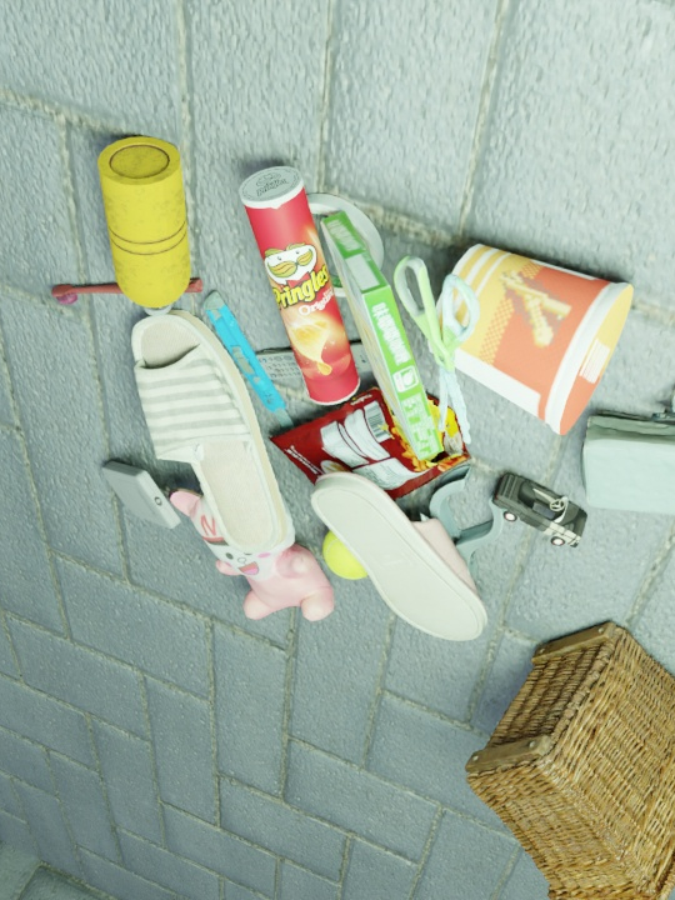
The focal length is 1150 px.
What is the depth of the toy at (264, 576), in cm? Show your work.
Edge pixels: (169, 495), (332, 610)
Physical span across the view: about 22.6 cm
Span in the image = sqrt((332 - 169)^2 + (610 - 495)^2) = 199 px
Distance from the camera = focal length * physical span / span in the image = 1150 * 22.6 / 199 = 130.6 cm
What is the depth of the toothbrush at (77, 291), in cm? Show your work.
Edge pixels: (51, 295), (204, 286)
Physical span across the view: about 15.0 cm
Span in the image = sqrt((204 - 51)^2 + (295 - 286)^2) = 153 px
Distance from the camera = focal length * physical span / span in the image = 1150 * 15.0 / 153 = 112.7 cm
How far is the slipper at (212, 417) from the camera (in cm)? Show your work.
Edge pixels: (169, 310), (252, 555)
Physical span across the view: about 26.2 cm
Span in the image = sqrt((252 - 169)^2 + (555 - 310)^2) = 259 px
Distance from the camera = focal length * physical span / span in the image = 1150 * 26.2 / 259 = 116.3 cm
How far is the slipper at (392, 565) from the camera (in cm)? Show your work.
Edge pixels: (340, 472), (471, 640)
Physical span across the view: about 21.7 cm
Span in the image = sqrt((471 - 340)^2 + (640 - 472)^2) = 213 px
Distance from the camera = focal length * physical span / span in the image = 1150 * 21.7 / 213 = 117.2 cm
